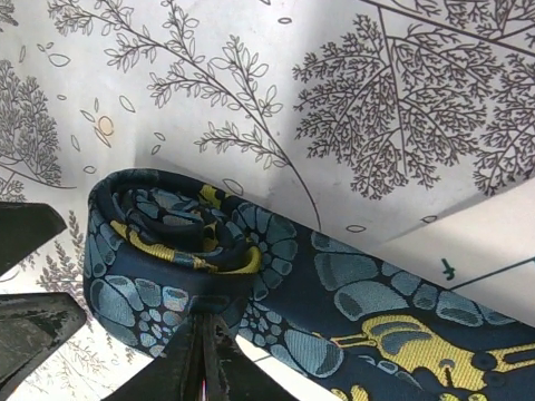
(1) Do I correct left or right to get aligned with the dark navy floral fabric necktie near (394, 341)? Reply in plain English.
Solution: right
(2) Camera-to-dark navy floral fabric necktie near (394, 341) range, in cm? A rough figure will do. Reply in plain English.
Solution: Depth: 14 cm.
